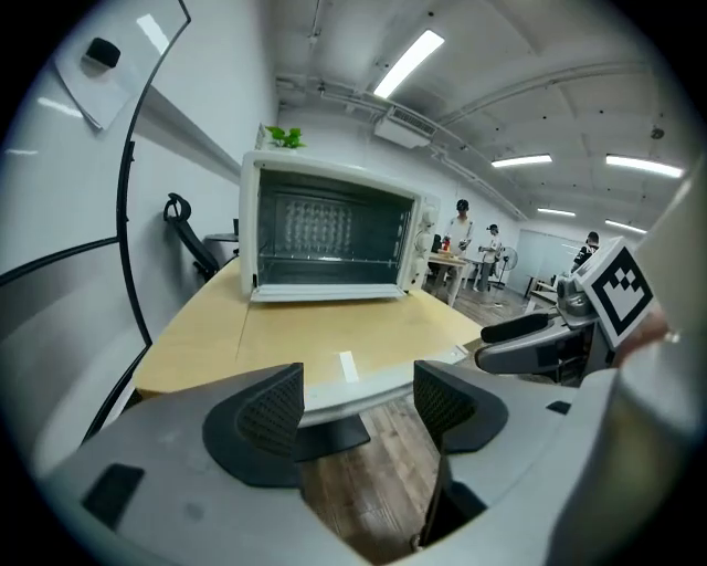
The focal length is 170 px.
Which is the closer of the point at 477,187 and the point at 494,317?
the point at 494,317

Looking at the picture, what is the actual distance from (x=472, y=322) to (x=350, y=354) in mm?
309

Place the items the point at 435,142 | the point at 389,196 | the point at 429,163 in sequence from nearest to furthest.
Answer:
the point at 389,196, the point at 435,142, the point at 429,163

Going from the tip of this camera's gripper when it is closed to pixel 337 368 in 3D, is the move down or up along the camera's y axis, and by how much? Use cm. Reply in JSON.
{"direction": "down", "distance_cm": 4.9}

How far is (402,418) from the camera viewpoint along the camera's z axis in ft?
2.34

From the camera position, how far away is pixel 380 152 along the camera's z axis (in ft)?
9.05

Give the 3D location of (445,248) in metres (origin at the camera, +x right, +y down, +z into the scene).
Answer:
(1.286, -0.495, 2.198)

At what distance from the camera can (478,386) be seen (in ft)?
0.16

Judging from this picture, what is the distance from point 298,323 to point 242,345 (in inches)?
3.64

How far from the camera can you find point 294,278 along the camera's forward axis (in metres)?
0.32

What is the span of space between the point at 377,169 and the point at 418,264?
331.4 centimetres

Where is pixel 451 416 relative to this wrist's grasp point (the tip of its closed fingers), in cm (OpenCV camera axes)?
(3.2, 0.2, -5.7)

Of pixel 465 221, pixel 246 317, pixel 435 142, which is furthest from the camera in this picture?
pixel 435 142

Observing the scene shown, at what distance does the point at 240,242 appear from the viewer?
239 mm

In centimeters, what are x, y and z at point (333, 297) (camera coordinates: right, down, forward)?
(-4.4, 3.0, 31.6)

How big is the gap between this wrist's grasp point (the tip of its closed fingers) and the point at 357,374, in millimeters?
87

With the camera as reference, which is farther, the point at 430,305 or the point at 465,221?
the point at 465,221

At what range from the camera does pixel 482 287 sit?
3.53 metres

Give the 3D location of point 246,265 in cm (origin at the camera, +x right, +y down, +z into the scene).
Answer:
(-18.8, -2.9, 25.5)

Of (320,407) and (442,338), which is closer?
(320,407)

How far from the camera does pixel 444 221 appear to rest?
3.71 m

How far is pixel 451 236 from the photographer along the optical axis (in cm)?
234.8

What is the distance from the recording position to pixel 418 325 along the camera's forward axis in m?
0.30

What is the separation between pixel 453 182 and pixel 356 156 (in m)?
2.51

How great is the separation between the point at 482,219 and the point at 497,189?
0.98 m

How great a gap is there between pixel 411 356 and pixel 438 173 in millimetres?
4392

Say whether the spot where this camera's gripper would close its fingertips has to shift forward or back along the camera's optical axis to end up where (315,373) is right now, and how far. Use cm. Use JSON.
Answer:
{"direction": "forward", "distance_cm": 6.3}
